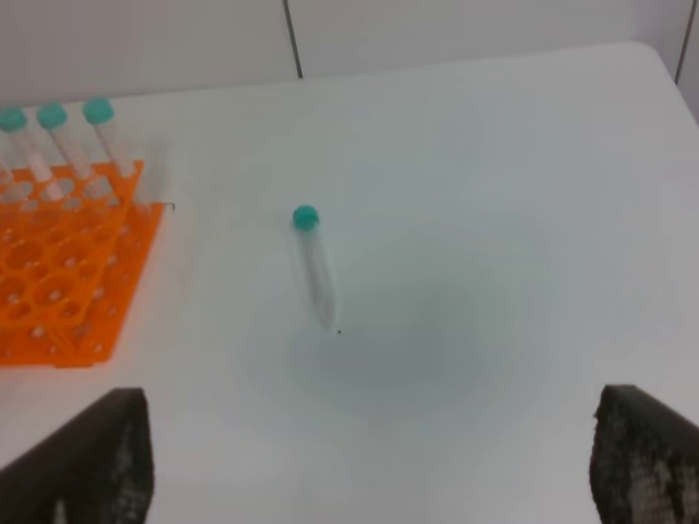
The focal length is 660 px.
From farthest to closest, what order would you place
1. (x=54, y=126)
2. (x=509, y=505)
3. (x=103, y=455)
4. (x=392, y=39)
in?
(x=392, y=39), (x=54, y=126), (x=509, y=505), (x=103, y=455)

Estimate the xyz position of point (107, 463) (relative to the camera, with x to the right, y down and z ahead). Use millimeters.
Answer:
(-42, 34, 116)

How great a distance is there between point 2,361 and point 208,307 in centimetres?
15.1

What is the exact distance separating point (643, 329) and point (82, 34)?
62.4 cm

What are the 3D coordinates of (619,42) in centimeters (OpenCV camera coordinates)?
(28.7, -23.8, 72.2)

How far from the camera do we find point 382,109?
67.9 cm

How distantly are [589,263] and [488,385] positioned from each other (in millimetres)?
137

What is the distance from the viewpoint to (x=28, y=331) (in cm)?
49.5

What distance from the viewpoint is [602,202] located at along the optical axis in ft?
1.815

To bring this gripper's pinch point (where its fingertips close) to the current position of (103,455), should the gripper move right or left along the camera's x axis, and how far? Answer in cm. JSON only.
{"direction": "left", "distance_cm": 4.5}

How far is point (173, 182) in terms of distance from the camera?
629 millimetres

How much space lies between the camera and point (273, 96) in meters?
0.718

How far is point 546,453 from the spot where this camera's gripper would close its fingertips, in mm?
320

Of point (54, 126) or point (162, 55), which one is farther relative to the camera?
point (162, 55)

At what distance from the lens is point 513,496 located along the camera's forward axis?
0.391 metres

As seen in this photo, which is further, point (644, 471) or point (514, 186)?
point (514, 186)

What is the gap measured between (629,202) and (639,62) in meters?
0.222

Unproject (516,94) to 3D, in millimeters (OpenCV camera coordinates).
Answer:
(165, -171, 674)

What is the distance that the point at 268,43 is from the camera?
723mm

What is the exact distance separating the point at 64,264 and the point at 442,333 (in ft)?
0.959

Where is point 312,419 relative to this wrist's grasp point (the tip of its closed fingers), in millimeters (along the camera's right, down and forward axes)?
(-28, 73, 318)

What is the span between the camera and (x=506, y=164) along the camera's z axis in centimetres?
60.0

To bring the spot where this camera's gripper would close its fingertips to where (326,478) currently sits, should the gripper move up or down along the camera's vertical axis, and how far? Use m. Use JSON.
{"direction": "down", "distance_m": 0.102}

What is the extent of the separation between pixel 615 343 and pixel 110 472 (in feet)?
1.334

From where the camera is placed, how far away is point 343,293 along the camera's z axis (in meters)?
0.513

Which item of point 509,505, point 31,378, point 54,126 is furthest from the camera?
point 54,126
